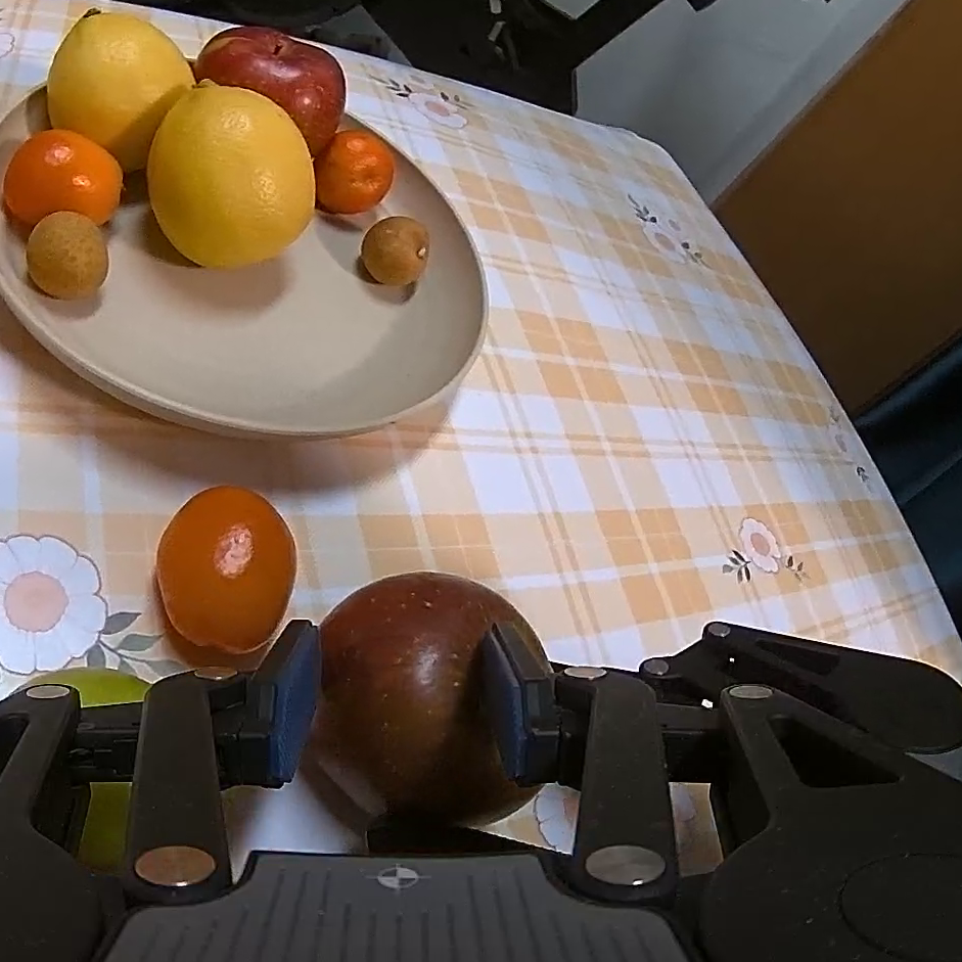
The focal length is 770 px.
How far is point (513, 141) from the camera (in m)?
0.451
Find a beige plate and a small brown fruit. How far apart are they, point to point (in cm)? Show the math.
Beige plate: at (287, 347), depth ≈ 26.2 cm
Small brown fruit: at (395, 245), depth ≈ 28.6 cm
Offset across the image ≈ 5.7 cm
Depth offset = 28.6 - 26.2 = 2.4 cm
Total distance = sqrt(offset across the image^2 + depth offset^2) = sqrt(5.7^2 + 2.4^2) = 6.2 cm
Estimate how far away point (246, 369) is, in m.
0.248
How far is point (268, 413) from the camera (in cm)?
24.1
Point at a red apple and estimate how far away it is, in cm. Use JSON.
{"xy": [299, 75], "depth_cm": 26.3}
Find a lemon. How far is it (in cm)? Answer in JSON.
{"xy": [230, 167], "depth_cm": 22.5}
